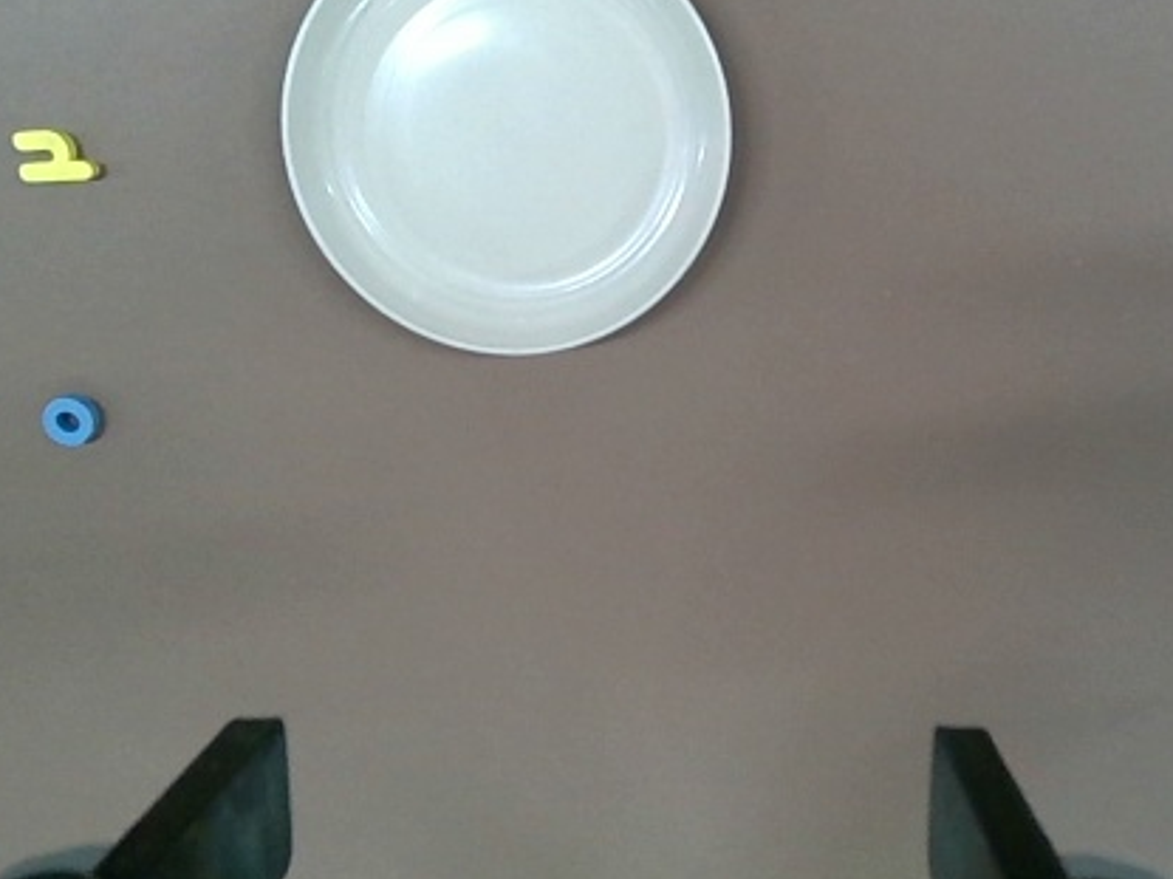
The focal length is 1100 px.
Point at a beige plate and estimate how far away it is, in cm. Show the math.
Pixel: (507, 125)
Edges: (281, 127), (733, 127)
Size in pixels = 733 - 281 = 452 px
Physical size ≈ 20.0 cm
Depth = focal length × physical size / size in pixels = 1100 × 20.0 / 452 = 48.7 cm
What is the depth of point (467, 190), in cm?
50.9
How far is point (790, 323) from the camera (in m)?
0.53
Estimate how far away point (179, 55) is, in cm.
49.6
